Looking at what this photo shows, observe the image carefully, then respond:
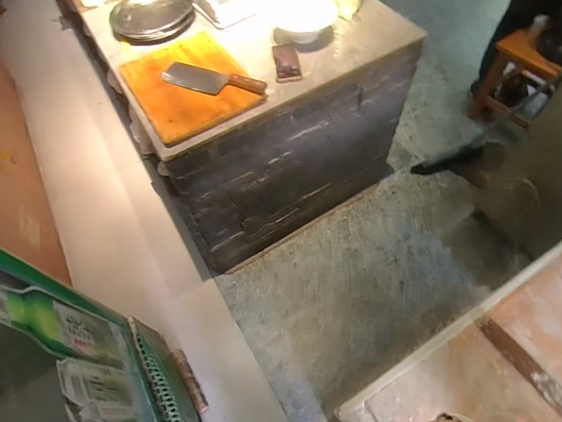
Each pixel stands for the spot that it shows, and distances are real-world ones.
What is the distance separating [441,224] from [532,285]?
1071mm

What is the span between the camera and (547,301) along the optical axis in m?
0.665

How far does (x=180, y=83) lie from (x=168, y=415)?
98.7 cm

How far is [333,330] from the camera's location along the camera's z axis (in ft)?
4.583

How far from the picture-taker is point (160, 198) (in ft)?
6.002

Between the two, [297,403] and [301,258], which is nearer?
[297,403]

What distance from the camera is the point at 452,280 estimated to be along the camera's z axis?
1486 millimetres

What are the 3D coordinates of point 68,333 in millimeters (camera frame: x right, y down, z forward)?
(-475, 273, 774)

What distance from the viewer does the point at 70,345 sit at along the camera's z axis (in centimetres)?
75.8

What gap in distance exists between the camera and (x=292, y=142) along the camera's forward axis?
1148 mm

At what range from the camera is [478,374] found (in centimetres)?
60.7

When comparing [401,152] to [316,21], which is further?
[401,152]

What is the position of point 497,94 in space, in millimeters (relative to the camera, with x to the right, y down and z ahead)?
(1327, -714, 2131)

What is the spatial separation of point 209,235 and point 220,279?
342mm

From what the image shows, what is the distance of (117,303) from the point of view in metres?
1.455

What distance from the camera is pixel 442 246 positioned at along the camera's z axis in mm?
1571

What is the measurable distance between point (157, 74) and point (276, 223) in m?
0.751

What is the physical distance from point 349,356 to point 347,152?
0.798 metres

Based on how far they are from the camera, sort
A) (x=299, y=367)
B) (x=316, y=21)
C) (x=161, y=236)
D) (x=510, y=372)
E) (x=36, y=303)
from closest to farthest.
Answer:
(x=510, y=372) → (x=36, y=303) → (x=316, y=21) → (x=299, y=367) → (x=161, y=236)

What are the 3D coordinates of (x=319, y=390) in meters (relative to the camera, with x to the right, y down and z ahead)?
(0.140, 0.659, 1.276)

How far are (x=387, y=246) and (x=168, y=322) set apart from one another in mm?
1008

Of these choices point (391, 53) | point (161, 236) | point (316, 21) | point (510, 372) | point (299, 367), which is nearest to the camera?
point (510, 372)

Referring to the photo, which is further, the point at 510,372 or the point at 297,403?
the point at 297,403
